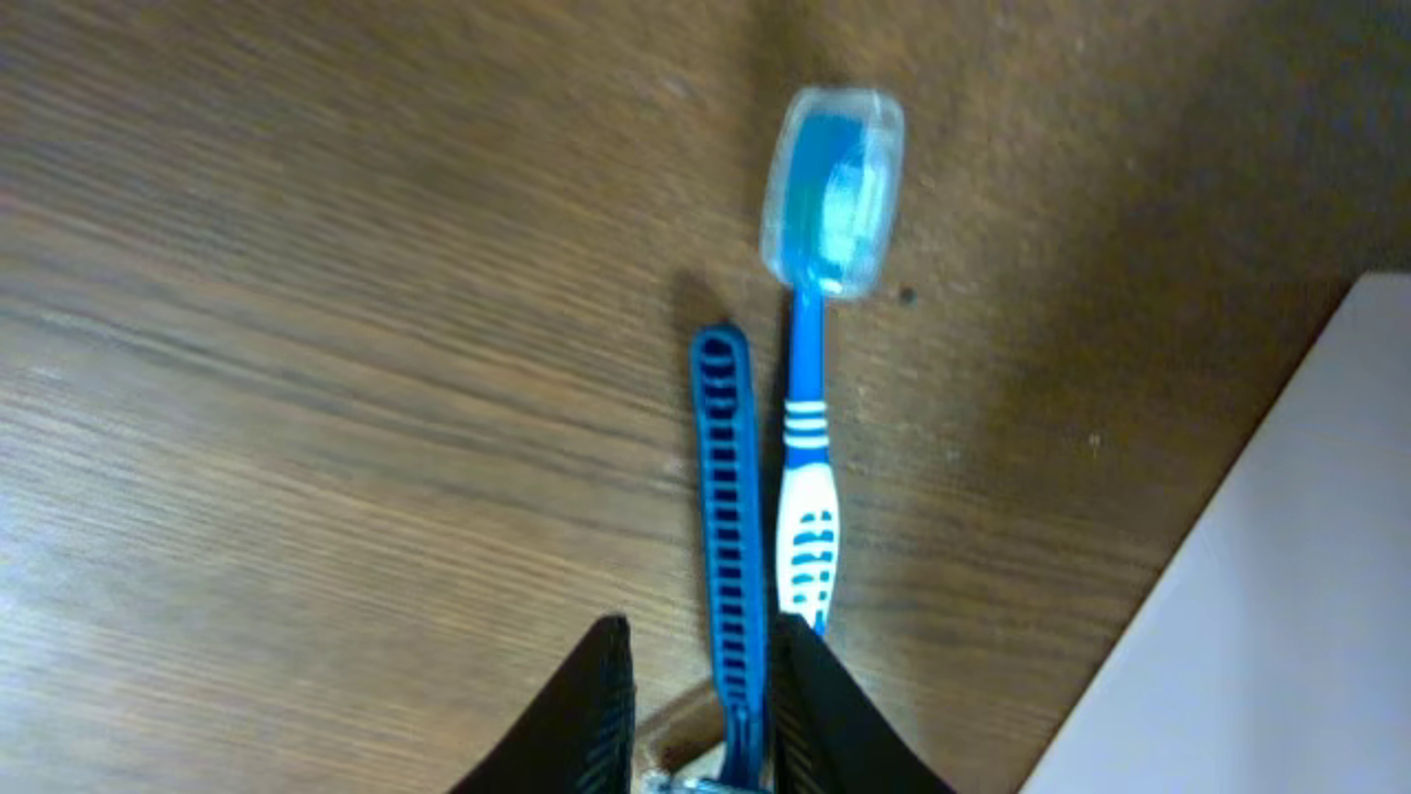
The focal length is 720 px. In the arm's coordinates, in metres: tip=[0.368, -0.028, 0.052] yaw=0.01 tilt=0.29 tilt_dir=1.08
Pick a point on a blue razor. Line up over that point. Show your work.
Blue razor: pixel (722, 497)
Going straight down, the gripper lands at: (663, 496)
Gap right in the picture ≈ 0.012 m
Gap up in the picture ≈ 0.001 m
Picture right, in the arm's axes = (cos(yaw), sin(yaw)) = (cos(0.01), sin(0.01)) = (1.000, 0.010)
Picture up, in the arm's axes = (-sin(yaw), cos(yaw)) = (-0.010, 1.000)
Move = gap right × picture right + gap up × picture up = 0.012 × (1.000, 0.010) + 0.001 × (-0.010, 1.000) = (0.012, 0.001) m
New position = tip + move = (0.368, -0.028) + (0.012, 0.001) = (0.380, -0.027) m
Length of the move = √(0.012² + 0.001²) = 0.012 m
Already lined up (within 0.02 m)? 0.012 < 0.02, so yes
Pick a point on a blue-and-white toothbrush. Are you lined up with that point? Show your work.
Blue-and-white toothbrush: pixel (805, 477)
Going straight down, the gripper lands at: (663, 496)
Gap right in the picture ≈ 0.029 m
Gap up in the picture ≈ 0.006 m
Picture right, in the arm's axes = (cos(yaw), sin(yaw)) = (cos(0.01), sin(0.01)) = (1.000, 0.010)
Picture up, in the arm's axes = (-sin(yaw), cos(yaw)) = (-0.010, 1.000)
Move = gap right × picture right + gap up × picture up = 0.029 × (1.000, 0.010) + 0.006 × (-0.010, 1.000) = (0.029, 0.006) m
New position = tip + move = (0.368, -0.028) + (0.029, 0.006) = (0.397, -0.022) m
Length of the move = √(0.029² + 0.006²) = 0.030 m
Lined up (within 0.02 m)? 0.030 ≥ 0.02, so no
